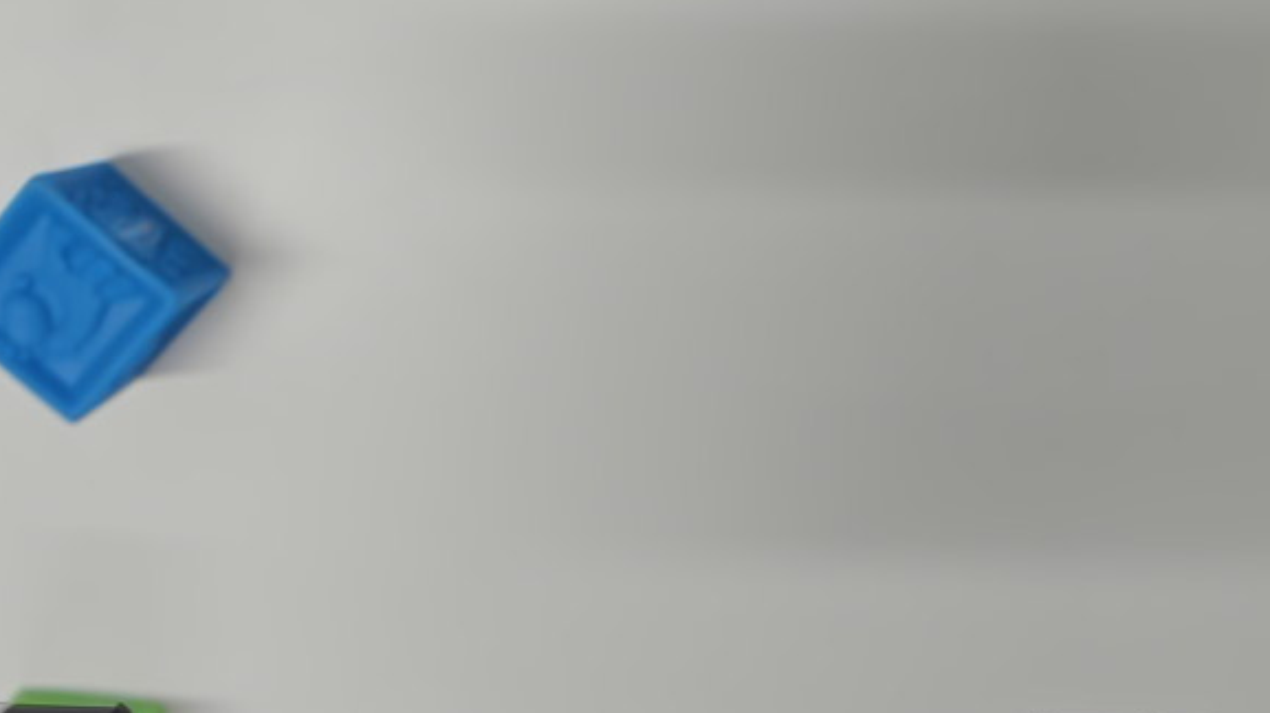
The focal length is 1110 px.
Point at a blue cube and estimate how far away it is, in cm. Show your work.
Position in the image: (78, 291)
Edges: (6, 369), (155, 201)
Size in the image = √((155 - 6)² + (369 - 201)²) = 225 px
True size ≈ 7.3 cm
Depth = focal length · true size / size in the image = 1110 · 7.3 / 225 = 36.0 cm
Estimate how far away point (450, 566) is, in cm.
41.9
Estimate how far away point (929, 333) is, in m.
0.396
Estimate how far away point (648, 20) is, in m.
0.363
